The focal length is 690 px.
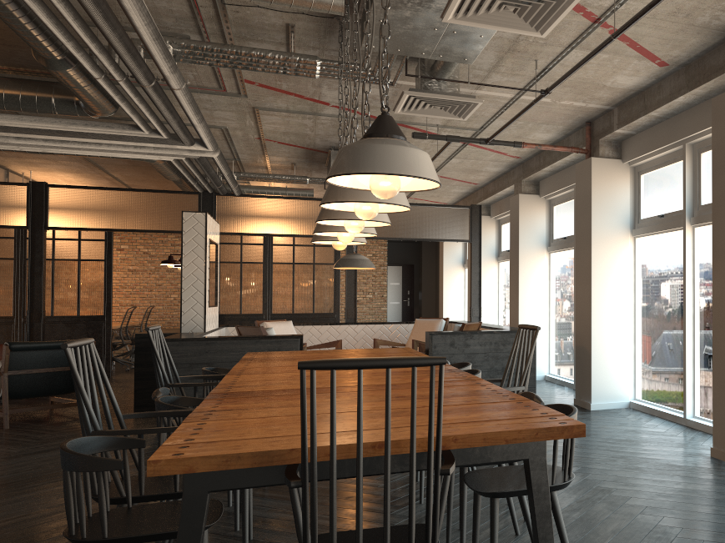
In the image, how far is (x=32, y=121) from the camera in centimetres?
744

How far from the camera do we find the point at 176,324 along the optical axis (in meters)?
16.1

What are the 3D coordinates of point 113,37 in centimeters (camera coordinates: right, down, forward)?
(-135, -136, 478)

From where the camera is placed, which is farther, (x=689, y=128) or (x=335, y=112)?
(x=335, y=112)

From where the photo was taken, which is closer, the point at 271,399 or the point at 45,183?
the point at 271,399

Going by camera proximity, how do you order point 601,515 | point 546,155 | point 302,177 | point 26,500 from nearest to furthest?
1. point 601,515
2. point 26,500
3. point 546,155
4. point 302,177

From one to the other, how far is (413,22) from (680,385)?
4.03m

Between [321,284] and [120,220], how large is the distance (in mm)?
2950

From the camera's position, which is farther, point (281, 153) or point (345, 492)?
point (281, 153)

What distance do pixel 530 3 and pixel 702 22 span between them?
1.63m

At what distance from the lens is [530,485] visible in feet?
7.47

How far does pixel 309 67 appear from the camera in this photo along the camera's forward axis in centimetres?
558

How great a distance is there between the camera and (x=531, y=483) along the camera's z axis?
2264mm

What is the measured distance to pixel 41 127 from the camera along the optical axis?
7.59 m

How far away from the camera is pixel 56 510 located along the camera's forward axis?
15.3 ft

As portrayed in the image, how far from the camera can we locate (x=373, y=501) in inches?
167

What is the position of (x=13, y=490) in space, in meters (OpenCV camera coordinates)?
(-2.02, 1.36, 5.26)

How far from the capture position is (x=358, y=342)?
10794mm

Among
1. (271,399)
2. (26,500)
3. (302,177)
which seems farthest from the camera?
(302,177)

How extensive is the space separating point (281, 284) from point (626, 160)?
698 cm

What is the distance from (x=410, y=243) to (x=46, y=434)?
12587mm

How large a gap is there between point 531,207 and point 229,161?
13.9 feet

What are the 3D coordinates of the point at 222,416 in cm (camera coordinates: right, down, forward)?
(-43, 48, 258)
